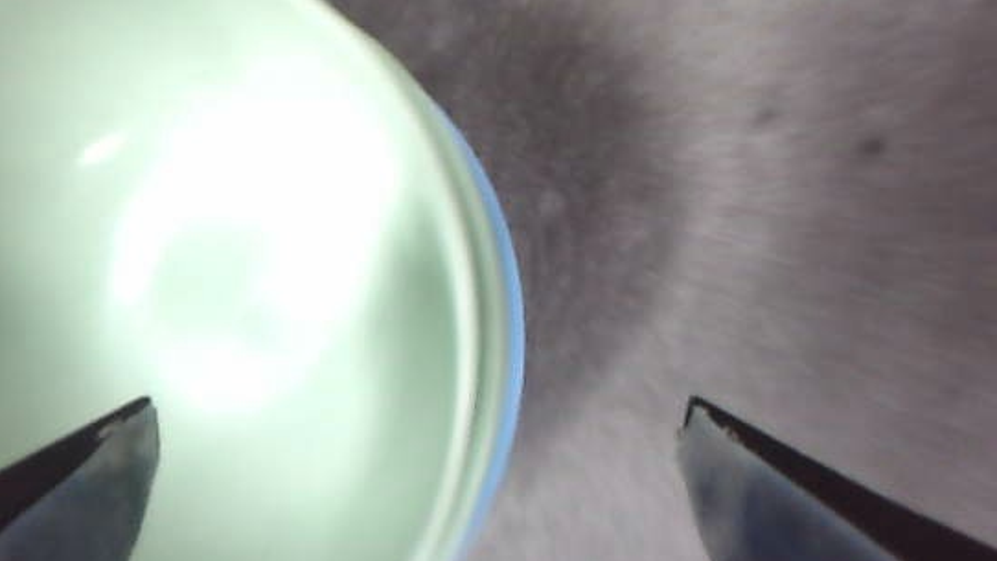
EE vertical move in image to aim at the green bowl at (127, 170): up
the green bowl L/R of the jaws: left
